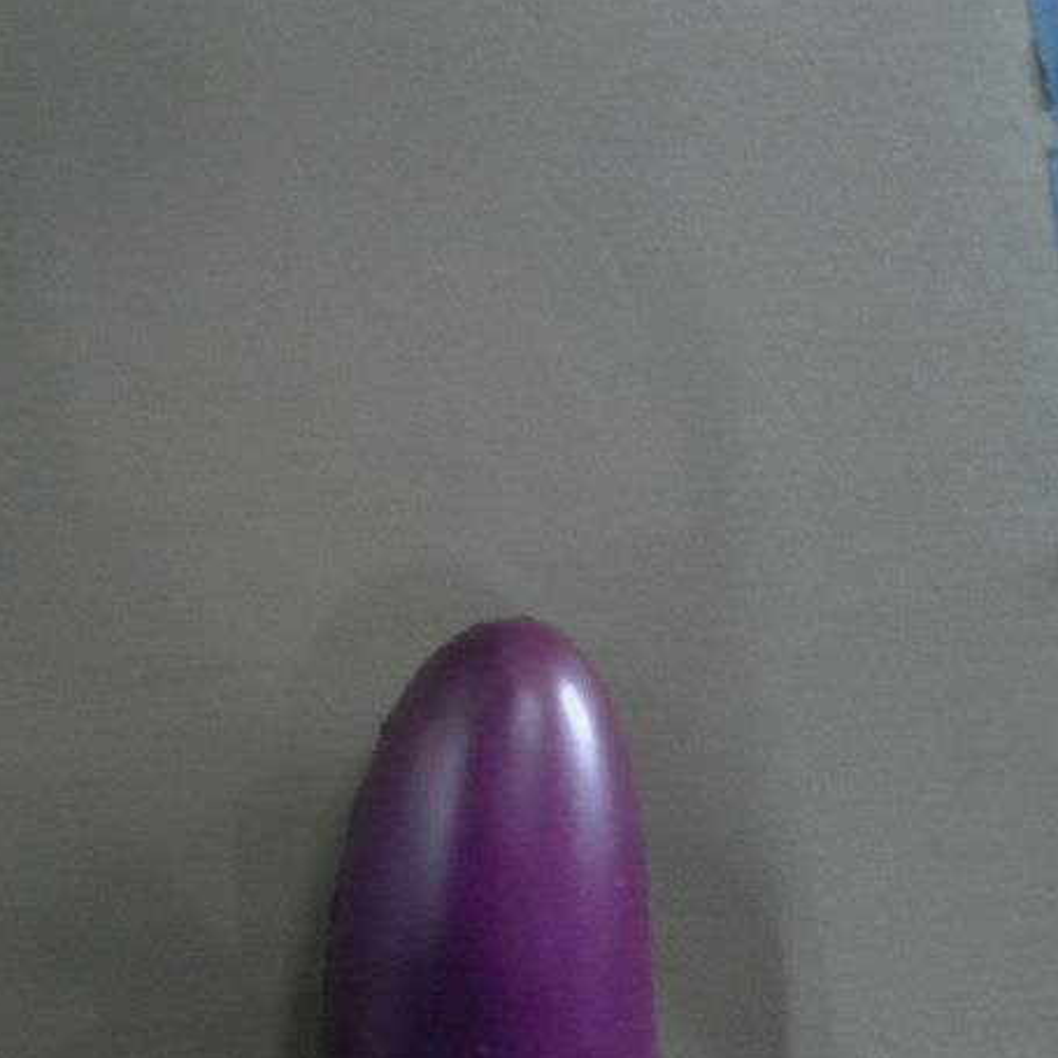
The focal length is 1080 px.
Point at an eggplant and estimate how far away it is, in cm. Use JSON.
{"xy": [489, 956], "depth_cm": 12.6}
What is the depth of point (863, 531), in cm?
16.5
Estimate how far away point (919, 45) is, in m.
0.169
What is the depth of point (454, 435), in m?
0.161
